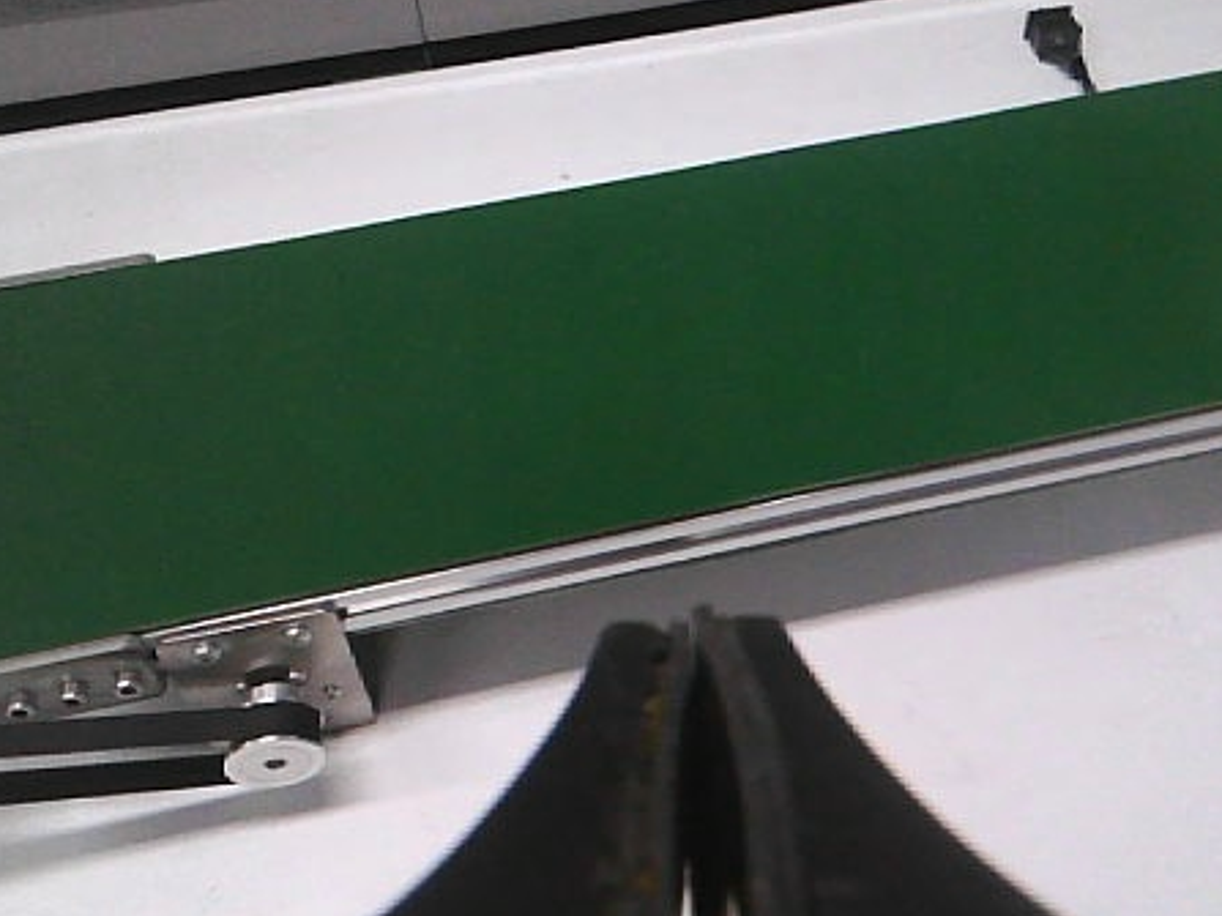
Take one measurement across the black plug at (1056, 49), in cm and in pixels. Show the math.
True size ≈ 3.6 cm
Opposite edges: (1047, 9), (1063, 81)
Size in the image = sqrt((1063 - 1047)^2 + (81 - 9)^2) = 74 px
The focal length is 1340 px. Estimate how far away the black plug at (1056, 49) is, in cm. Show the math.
Depth = focal length * true size / size in the image = 1340 * 3.6 / 74 = 65.2 cm
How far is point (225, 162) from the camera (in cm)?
60.0
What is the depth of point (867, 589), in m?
0.452
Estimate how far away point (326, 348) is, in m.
0.437
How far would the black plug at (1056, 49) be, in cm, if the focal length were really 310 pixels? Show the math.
Depth = focal length * true size / size in the image = 310 * 3.6 / 74 = 15.1 cm
